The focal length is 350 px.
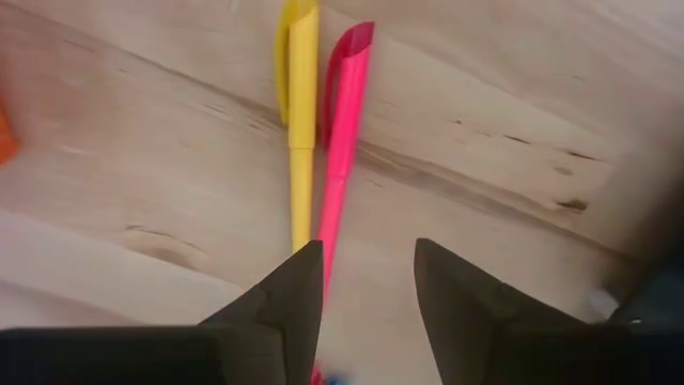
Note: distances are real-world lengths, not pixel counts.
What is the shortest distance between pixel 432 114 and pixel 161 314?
17.3 cm

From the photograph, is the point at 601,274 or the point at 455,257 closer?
the point at 455,257

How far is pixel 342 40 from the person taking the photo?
0.138 m

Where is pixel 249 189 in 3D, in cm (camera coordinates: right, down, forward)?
(-4.4, -0.2, 16.4)

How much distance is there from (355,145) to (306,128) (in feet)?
0.078

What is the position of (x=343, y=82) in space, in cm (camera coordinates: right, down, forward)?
(0.1, -4.4, 13.8)

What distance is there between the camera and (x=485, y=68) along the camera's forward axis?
14.3 centimetres

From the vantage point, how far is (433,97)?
0.483 ft

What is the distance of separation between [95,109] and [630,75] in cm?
23.0

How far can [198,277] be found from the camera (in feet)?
0.588

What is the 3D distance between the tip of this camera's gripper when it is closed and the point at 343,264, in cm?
7.2

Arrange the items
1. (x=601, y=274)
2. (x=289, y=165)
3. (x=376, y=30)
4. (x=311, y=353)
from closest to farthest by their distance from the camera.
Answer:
(x=311, y=353) < (x=376, y=30) < (x=289, y=165) < (x=601, y=274)

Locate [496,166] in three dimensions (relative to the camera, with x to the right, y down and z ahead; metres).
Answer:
(0.073, -0.013, 0.162)

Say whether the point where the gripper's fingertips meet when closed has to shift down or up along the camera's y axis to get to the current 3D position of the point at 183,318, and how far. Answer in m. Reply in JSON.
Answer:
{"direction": "down", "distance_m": 0.049}

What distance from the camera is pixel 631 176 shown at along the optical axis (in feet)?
0.542

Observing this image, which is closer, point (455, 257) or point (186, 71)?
point (455, 257)

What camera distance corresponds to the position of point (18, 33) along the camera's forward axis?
5.45 inches

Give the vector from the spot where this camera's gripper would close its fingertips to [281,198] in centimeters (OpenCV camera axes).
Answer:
(-3.9, -1.7, 5.6)

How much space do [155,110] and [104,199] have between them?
5.2 cm

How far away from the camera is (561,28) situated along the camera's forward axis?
0.138 meters

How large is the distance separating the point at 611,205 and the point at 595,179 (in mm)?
18

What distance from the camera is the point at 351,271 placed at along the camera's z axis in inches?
7.09

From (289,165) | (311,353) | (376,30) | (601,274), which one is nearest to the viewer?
(311,353)

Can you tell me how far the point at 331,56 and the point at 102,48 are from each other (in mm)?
95

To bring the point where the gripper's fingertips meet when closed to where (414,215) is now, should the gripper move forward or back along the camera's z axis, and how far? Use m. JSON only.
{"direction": "forward", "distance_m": 0.061}

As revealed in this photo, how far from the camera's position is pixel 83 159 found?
157 millimetres
